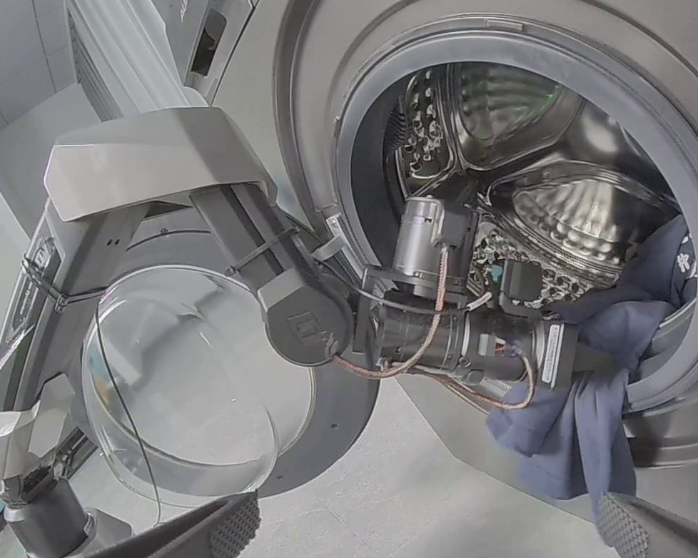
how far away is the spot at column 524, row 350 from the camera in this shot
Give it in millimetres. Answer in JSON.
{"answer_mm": 241}
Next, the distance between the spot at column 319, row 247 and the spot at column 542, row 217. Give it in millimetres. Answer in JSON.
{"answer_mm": 373}
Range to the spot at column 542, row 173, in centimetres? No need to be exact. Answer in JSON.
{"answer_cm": 49}
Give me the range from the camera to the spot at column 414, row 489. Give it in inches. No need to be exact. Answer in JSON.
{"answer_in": 26}
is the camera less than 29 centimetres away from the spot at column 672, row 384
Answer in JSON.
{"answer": true}
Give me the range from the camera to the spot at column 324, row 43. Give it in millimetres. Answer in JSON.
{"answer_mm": 246}
